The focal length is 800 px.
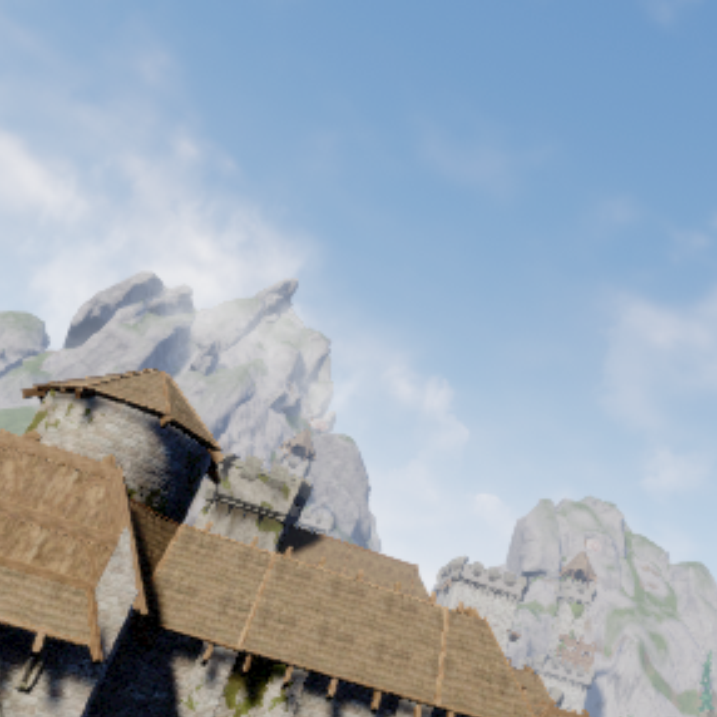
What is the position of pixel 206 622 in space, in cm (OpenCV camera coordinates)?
(-403, 764, 2417)

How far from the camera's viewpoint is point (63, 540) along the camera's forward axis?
22004 millimetres

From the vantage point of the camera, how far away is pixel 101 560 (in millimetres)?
21912

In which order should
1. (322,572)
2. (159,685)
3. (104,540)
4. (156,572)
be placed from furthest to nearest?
(322,572) → (156,572) → (159,685) → (104,540)

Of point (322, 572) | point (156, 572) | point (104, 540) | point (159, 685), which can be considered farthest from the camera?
point (322, 572)

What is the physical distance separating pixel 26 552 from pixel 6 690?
3159 millimetres

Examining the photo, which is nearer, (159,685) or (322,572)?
(159,685)

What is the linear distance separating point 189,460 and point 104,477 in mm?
5220

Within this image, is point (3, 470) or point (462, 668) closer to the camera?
point (3, 470)

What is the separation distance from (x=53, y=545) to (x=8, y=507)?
4.67ft

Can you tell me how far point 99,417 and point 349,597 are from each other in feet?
31.3

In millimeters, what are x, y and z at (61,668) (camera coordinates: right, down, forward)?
(-6698, 7399, 20727)

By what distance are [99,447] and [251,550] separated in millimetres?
5551

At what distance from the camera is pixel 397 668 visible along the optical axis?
24522 millimetres

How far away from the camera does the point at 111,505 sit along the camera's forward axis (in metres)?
22.5

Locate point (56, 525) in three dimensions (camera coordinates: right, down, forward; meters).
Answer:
(-7.21, 4.26, 22.03)

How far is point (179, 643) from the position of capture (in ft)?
79.1

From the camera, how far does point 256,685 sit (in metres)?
23.9

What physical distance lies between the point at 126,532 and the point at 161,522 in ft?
14.0

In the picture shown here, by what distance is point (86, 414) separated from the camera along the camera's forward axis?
87.8 feet

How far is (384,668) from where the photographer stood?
80.1 feet

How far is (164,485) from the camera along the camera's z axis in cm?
2696
